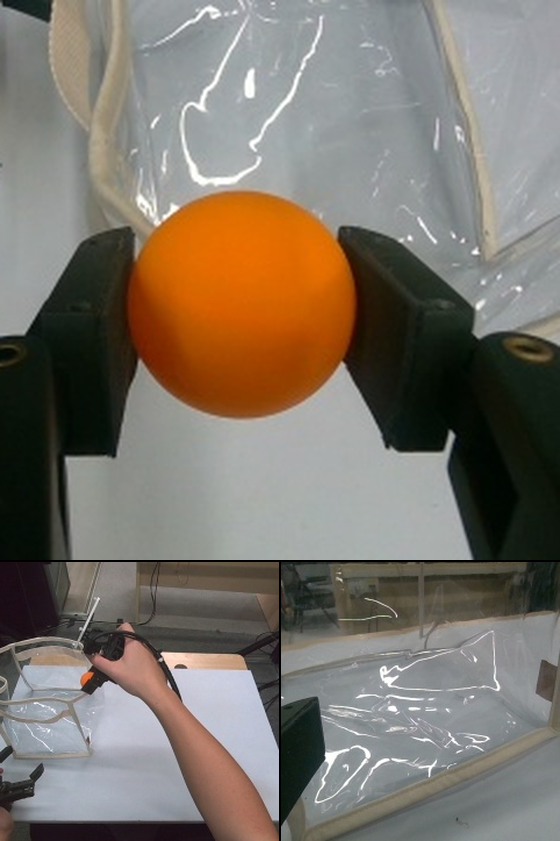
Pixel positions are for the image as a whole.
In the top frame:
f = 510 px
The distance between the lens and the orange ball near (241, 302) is 8.9cm.
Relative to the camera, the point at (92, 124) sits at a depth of 12.5cm.
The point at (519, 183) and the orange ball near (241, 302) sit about 31.9cm from each other.
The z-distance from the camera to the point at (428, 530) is 31.8cm.
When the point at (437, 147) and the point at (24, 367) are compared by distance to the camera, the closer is the point at (24, 367).
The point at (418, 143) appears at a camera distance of 35.6cm.
